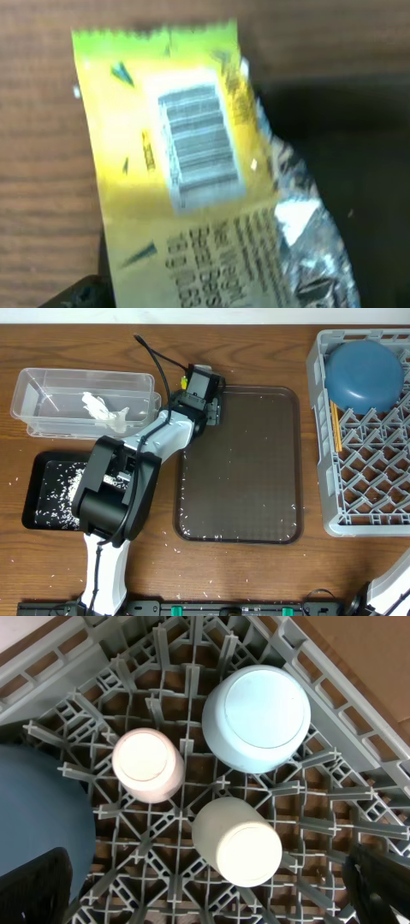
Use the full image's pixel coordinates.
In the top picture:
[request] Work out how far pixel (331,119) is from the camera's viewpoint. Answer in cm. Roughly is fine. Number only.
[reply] 12
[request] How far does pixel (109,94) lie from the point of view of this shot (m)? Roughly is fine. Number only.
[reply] 0.10
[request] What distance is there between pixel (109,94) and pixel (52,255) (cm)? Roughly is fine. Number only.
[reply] 6
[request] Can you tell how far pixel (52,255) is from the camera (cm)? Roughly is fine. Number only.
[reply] 13
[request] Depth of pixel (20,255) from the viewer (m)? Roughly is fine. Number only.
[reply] 0.13
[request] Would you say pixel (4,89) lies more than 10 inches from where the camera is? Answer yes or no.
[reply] No.
